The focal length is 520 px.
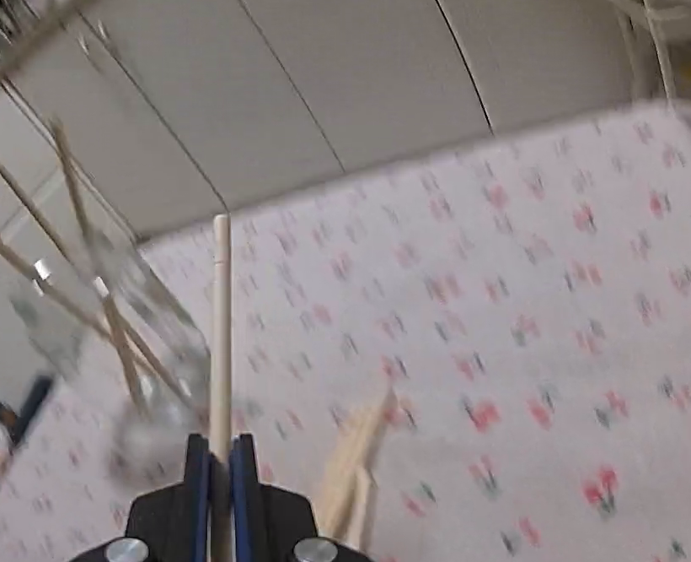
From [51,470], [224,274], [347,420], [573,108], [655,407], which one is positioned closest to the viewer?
[224,274]

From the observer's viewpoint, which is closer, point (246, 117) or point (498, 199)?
point (498, 199)

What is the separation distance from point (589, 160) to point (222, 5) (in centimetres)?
93.7

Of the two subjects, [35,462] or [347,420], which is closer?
[347,420]

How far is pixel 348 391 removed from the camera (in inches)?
10.24

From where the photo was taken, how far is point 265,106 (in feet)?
3.774

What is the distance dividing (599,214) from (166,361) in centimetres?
26.8

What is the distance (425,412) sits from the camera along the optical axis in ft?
0.754

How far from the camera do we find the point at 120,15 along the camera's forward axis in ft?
3.317

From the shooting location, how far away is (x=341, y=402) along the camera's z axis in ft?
0.838

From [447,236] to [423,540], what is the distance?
0.594ft

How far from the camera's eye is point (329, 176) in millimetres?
1274

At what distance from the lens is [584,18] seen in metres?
0.821

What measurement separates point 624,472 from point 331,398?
0.149 meters

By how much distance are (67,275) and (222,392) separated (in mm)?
163

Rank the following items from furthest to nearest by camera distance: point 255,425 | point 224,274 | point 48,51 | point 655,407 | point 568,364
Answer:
1. point 48,51
2. point 255,425
3. point 568,364
4. point 655,407
5. point 224,274

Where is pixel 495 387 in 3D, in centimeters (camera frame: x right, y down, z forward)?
(6.8, 4.5, 22.3)

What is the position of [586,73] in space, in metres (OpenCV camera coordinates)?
(0.505, -0.412, 0.906)

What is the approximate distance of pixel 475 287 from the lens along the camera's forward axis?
0.273 meters

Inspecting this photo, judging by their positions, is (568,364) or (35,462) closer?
(568,364)

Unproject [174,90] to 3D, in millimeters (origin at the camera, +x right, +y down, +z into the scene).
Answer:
(-390, -468, 1149)

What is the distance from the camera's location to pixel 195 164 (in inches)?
51.71

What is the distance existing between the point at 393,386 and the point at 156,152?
4.064 feet
